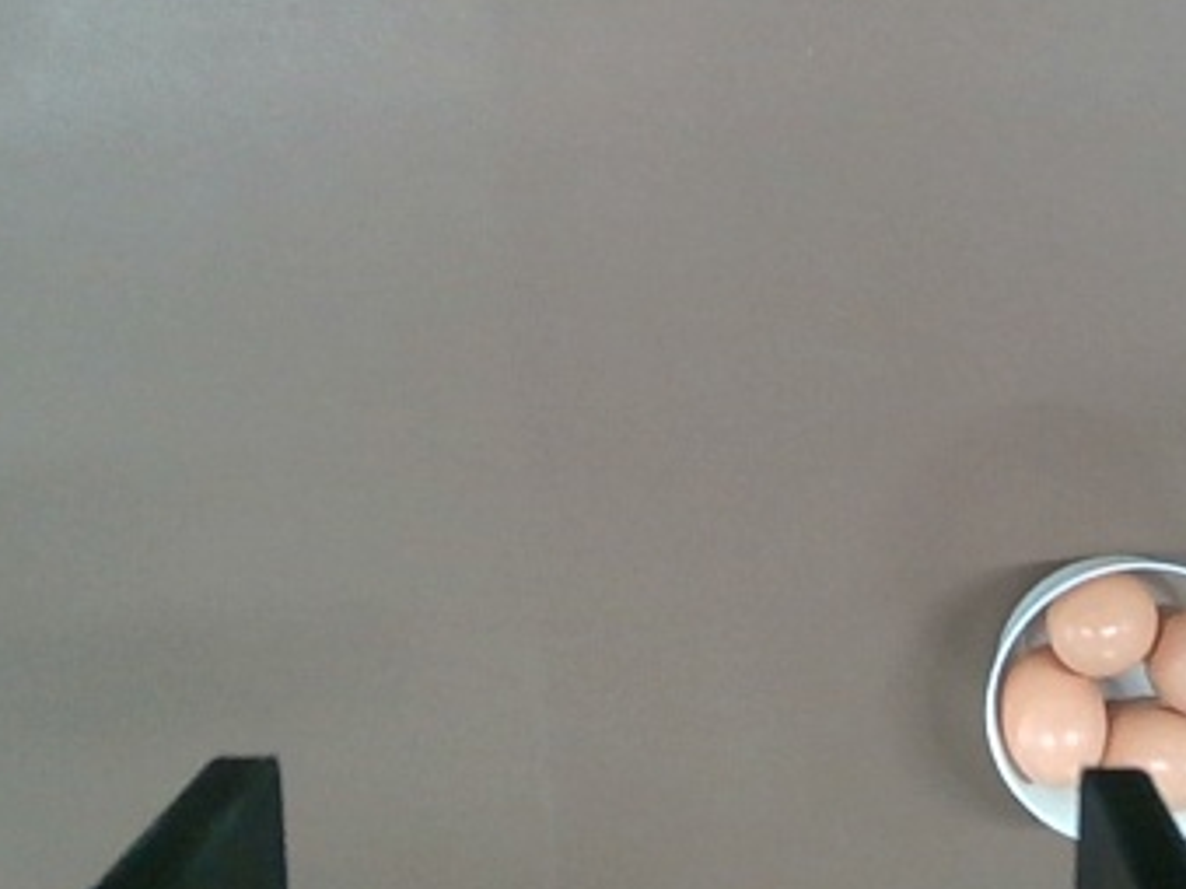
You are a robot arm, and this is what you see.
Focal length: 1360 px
Should a rope on the egg located at (1047, 708) be pulled rightwards to centre it in the frame?
no

Suppose a toy car drives from the egg located at (1047, 708) straight to the photo's right side. Does it have to cross the middle of the photo?
no

